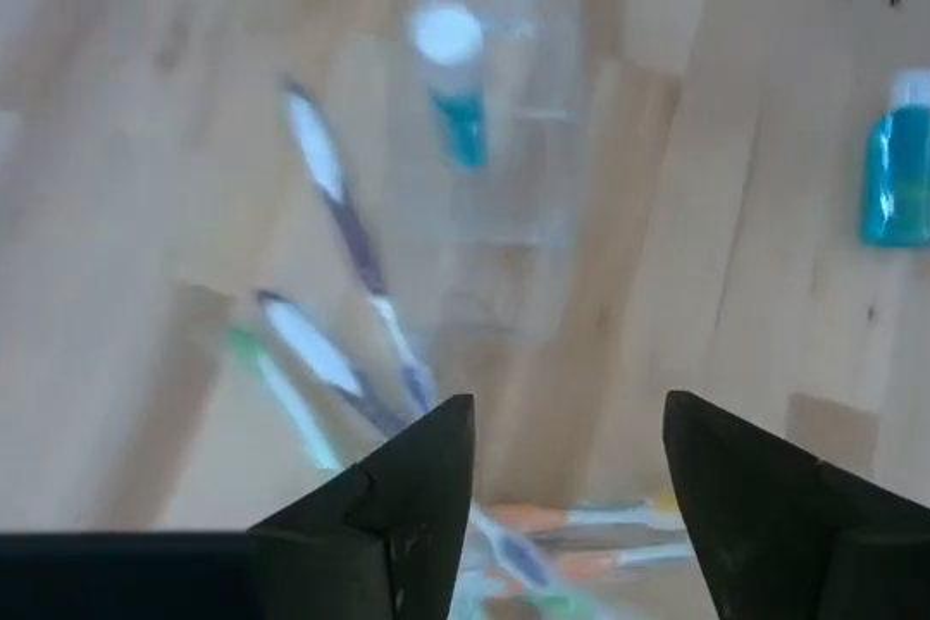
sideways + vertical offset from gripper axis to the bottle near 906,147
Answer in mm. right by 180 mm, up by 40 mm
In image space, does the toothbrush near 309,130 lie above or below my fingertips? above
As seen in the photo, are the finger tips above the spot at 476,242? no
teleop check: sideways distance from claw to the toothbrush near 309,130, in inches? left by 4.6 in
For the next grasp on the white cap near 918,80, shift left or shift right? right
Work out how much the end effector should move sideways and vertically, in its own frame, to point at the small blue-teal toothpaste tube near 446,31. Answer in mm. left by 37 mm, up by 81 mm
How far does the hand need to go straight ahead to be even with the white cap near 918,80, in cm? 23.5 cm
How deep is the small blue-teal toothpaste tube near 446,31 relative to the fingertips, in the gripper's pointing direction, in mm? 111 mm
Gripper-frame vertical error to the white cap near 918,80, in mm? up by 74 mm
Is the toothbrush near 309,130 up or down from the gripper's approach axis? up
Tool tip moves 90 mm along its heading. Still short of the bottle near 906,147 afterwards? yes
